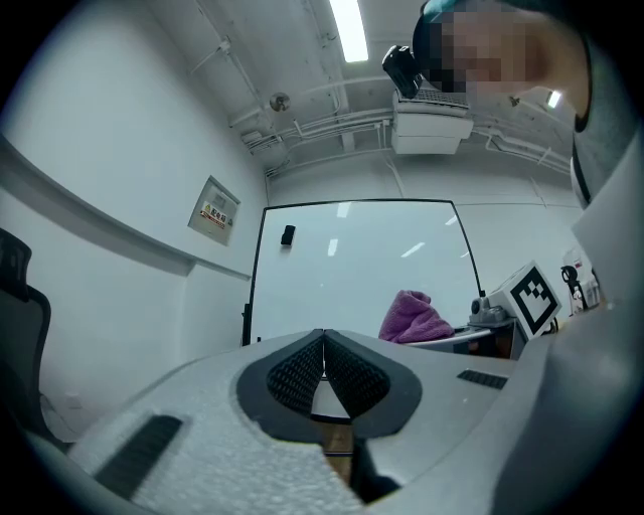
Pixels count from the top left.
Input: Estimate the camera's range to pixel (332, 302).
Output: About 2.3 feet
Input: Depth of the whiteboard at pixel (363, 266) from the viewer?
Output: About 2.4 feet
